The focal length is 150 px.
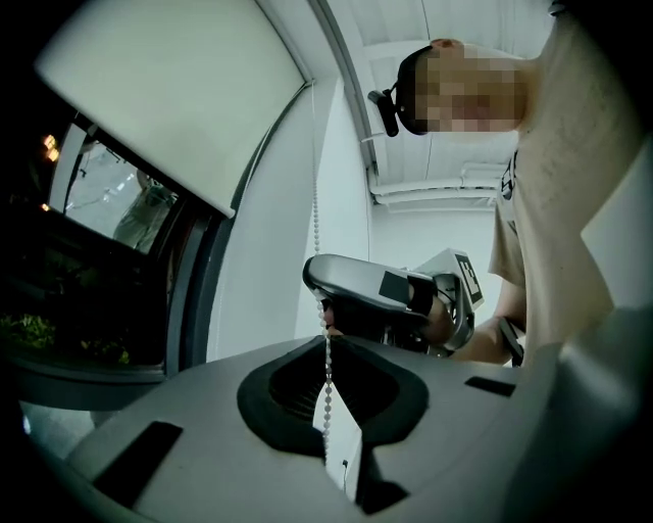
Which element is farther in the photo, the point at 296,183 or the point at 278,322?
the point at 296,183

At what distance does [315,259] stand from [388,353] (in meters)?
0.073

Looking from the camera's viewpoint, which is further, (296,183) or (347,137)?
(347,137)

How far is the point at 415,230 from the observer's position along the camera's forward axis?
1.722m

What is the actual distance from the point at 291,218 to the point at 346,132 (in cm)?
64.9

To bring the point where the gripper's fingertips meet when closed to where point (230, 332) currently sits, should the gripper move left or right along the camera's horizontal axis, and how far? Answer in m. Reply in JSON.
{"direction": "left", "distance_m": 0.193}

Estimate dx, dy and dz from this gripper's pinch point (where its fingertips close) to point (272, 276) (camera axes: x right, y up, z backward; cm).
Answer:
(-9.9, 3.0, -14.2)

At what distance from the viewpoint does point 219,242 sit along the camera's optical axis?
1.044 ft

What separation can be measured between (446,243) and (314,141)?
1.871 metres

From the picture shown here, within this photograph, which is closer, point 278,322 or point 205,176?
point 278,322

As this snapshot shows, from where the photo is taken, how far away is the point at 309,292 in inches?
9.37

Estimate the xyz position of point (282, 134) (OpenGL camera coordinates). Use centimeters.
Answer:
(-16.2, 46.3, -45.3)

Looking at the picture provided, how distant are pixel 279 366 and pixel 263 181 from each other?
17.01 inches

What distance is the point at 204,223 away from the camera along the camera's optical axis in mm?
312

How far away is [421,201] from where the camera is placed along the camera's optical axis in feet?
5.583

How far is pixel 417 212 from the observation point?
1.776m

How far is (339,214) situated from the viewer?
1.317 ft

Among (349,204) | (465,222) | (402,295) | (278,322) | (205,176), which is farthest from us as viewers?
(465,222)

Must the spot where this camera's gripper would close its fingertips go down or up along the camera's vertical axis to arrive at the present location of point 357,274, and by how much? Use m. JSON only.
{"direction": "up", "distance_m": 0.045}

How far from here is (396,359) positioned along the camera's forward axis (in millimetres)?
68

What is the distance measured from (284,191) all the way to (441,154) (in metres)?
1.995

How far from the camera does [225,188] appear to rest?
0.316 meters

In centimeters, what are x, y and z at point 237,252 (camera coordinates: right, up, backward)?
(-19.8, 2.1, -31.4)

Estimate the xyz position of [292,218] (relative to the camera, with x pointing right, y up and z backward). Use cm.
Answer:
(-6.5, 8.3, -27.9)

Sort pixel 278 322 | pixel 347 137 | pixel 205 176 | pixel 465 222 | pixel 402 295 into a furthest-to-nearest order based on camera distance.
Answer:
1. pixel 465 222
2. pixel 347 137
3. pixel 205 176
4. pixel 278 322
5. pixel 402 295

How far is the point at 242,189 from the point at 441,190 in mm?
1902

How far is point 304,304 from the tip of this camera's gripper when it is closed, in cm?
12.3
